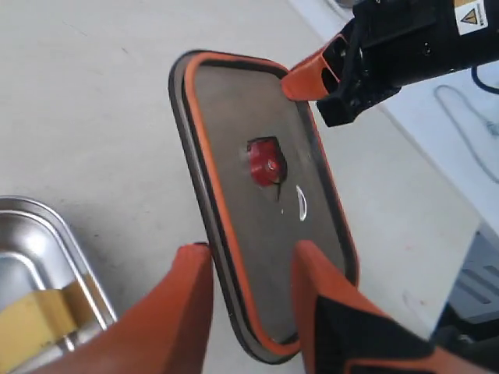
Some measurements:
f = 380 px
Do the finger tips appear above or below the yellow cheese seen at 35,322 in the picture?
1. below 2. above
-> 2
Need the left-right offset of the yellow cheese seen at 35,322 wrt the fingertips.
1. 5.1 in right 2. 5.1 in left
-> 2
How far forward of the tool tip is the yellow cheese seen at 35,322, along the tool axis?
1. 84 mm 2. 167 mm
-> 1
